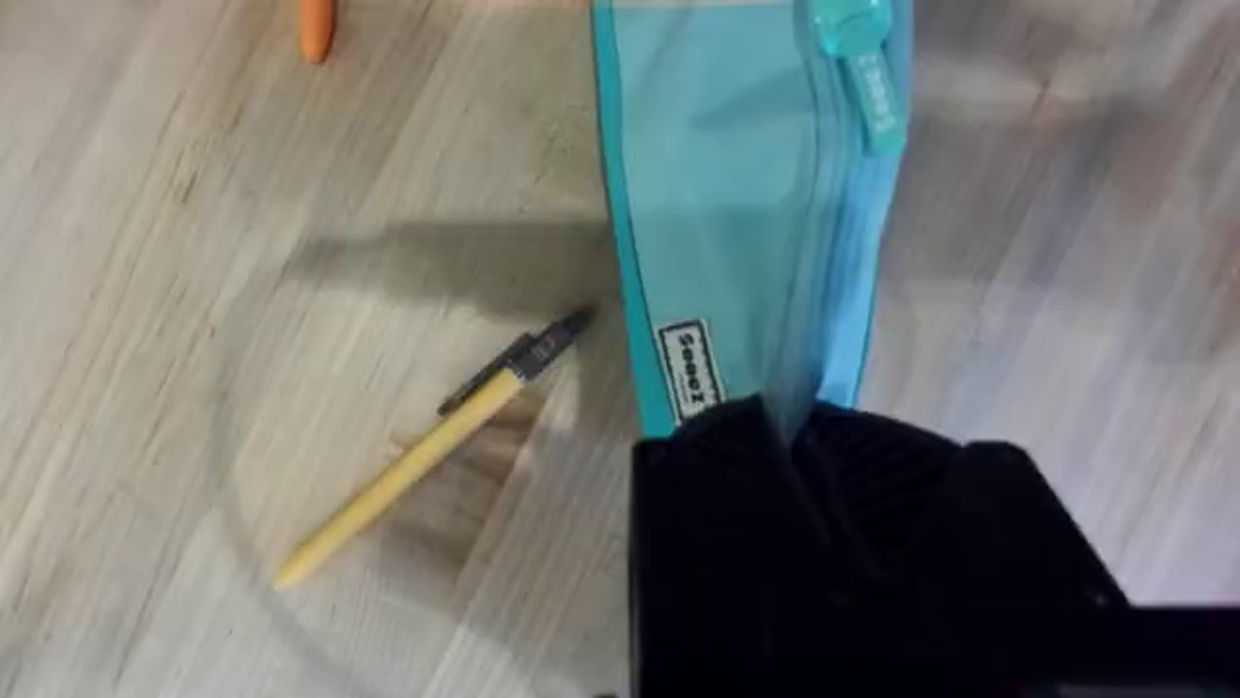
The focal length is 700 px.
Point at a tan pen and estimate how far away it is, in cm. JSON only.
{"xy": [431, 446], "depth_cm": 25.2}
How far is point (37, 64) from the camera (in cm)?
24.3
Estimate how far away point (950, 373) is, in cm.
28.0
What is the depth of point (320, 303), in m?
0.26
